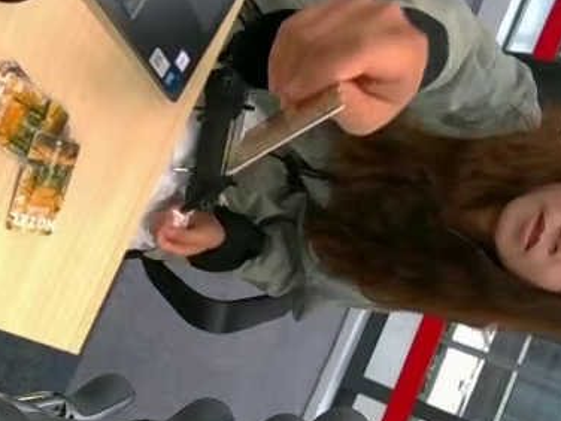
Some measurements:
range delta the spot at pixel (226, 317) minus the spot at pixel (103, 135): 41cm
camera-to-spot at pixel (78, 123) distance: 55cm
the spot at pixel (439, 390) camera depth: 335cm
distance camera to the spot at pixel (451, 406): 330cm
